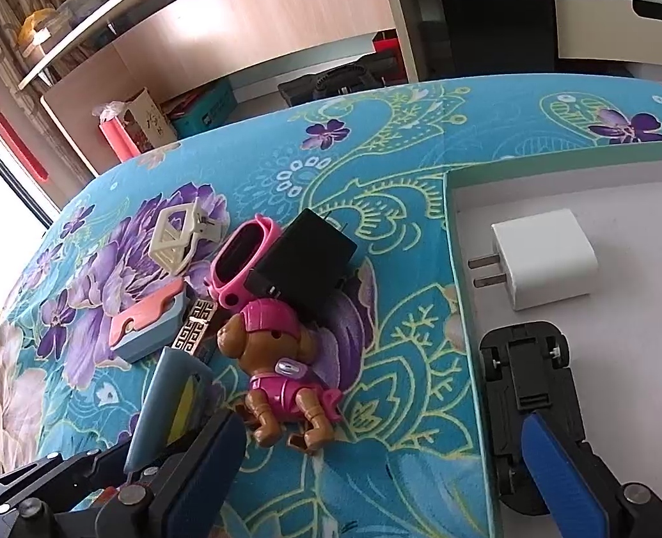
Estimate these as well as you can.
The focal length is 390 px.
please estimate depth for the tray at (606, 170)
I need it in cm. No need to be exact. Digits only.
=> 19
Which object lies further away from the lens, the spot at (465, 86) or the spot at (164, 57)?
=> spot at (164, 57)
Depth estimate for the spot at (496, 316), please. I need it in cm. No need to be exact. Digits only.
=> 17
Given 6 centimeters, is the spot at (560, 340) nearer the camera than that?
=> no
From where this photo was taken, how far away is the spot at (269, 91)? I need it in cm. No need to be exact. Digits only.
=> 165
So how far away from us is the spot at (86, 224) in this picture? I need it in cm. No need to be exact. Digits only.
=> 43
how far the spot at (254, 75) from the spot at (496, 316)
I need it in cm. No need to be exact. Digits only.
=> 174
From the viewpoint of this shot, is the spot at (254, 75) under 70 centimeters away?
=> no
